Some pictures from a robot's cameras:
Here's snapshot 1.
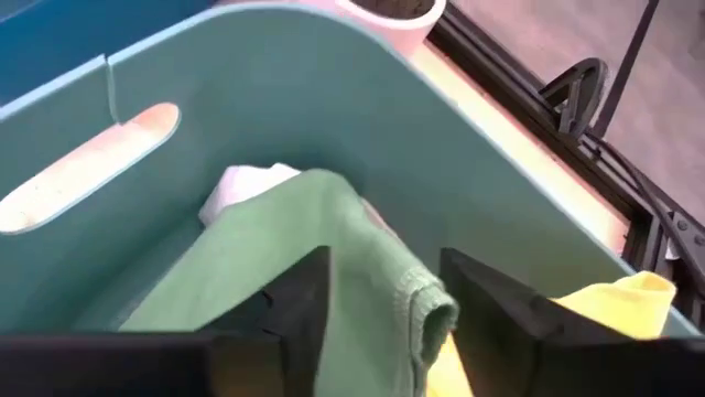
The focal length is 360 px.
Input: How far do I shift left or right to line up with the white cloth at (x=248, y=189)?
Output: Left 53 millimetres.
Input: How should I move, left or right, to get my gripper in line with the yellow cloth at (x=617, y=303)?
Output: Right.
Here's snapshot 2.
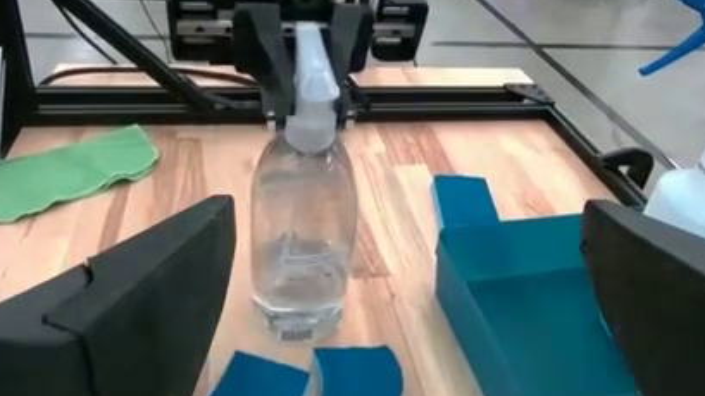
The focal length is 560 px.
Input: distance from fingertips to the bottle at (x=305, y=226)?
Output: 291 millimetres.
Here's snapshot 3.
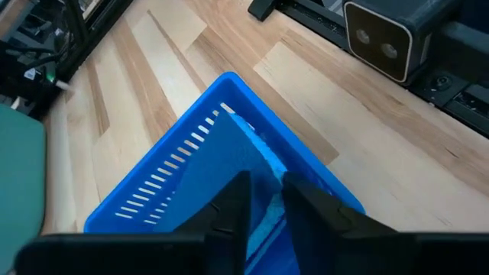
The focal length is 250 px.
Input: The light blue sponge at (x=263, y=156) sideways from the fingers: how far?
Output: Left 2 millimetres.
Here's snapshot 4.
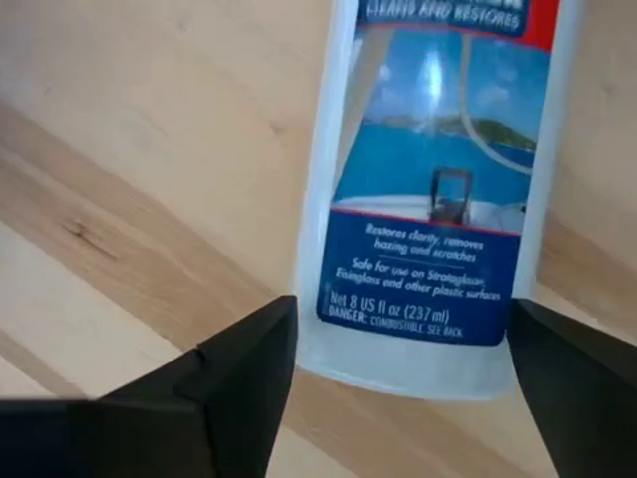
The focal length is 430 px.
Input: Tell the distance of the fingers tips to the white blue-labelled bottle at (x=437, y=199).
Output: 30 millimetres.
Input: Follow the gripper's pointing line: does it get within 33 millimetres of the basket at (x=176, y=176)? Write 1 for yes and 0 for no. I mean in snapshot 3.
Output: 0
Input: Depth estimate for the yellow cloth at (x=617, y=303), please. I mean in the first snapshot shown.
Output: 120 millimetres.
